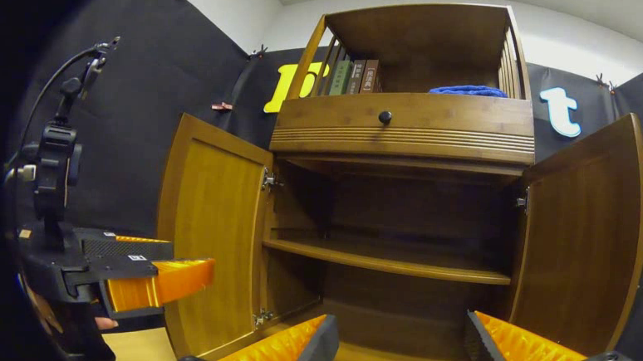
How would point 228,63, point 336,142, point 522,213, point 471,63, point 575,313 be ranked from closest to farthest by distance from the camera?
point 575,313
point 522,213
point 336,142
point 471,63
point 228,63

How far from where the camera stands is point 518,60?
1.413 feet

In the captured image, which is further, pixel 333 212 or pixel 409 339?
pixel 333 212

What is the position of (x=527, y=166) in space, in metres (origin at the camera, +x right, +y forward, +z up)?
(0.353, 0.359, 0.035)

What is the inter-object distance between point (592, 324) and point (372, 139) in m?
0.48

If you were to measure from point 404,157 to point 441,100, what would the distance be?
152 mm

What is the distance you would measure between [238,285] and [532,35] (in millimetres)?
2338

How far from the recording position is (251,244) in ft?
1.80

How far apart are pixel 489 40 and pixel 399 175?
612 millimetres

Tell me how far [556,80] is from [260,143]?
1442mm

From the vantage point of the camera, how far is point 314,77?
115.6 cm

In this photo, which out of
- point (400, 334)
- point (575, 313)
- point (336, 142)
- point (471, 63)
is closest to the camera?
point (575, 313)

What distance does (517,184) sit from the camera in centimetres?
41.2

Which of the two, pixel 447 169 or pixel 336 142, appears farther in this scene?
pixel 336 142

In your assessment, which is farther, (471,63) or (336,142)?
(471,63)

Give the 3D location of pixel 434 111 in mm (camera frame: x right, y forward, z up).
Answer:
(209, 461, 155)

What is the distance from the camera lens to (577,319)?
0.14 metres

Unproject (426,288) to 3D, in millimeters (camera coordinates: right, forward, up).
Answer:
(320, 737, -397)

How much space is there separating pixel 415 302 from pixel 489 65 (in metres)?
1.01

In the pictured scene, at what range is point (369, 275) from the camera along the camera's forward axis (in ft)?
2.71

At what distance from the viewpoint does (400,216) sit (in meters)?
0.79

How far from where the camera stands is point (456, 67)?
2.754ft

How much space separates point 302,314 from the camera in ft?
2.37
